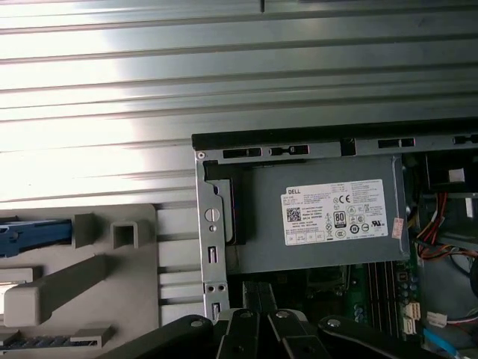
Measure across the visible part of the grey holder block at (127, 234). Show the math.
True size ≈ 4.7 cm
Edge pixels: (110, 234), (150, 234)
Size in pixels = 150 - 110 = 40 px
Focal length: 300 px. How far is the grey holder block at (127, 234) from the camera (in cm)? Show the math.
Distance = focal length × true size / size in pixels = 300 × 4.7 / 40 = 35.2 cm
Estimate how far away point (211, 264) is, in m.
0.200
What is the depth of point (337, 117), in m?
0.382
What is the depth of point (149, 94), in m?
0.378
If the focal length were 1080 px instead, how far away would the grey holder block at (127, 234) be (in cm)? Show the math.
Distance = focal length × true size / size in pixels = 1080 × 4.7 / 40 = 126.9 cm
